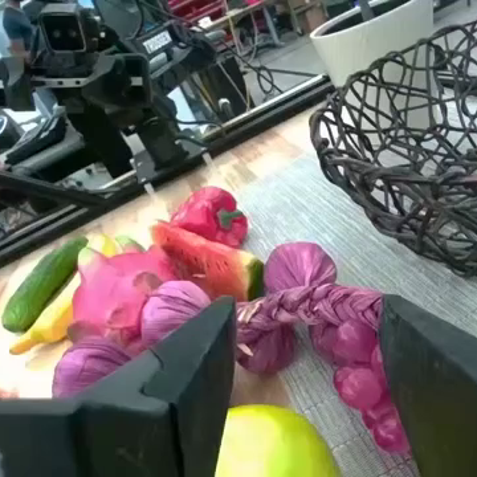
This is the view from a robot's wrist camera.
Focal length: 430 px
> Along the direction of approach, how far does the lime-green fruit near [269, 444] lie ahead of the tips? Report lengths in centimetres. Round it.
3 cm ahead.
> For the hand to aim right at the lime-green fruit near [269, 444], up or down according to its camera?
Move the hand down.
